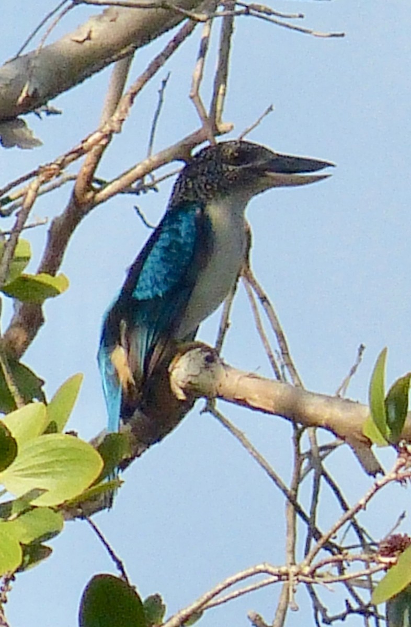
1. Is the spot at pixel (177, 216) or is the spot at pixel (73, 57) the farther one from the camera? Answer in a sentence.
Of the spot at pixel (177, 216) and the spot at pixel (73, 57), the one with the larger depth is the spot at pixel (177, 216).
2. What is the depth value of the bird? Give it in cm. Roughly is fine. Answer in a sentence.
The camera's distance to the bird comes out to 114 centimetres.
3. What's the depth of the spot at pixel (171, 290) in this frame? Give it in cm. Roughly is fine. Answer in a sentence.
From where the picture was taken, the spot at pixel (171, 290) is about 113 centimetres away.
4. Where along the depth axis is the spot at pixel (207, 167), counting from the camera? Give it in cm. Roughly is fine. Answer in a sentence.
The camera sees the spot at pixel (207, 167) at a depth of 120 centimetres.
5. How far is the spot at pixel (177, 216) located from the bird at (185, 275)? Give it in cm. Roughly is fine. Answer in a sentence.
The distance of the spot at pixel (177, 216) from the bird at (185, 275) is about 6 centimetres.
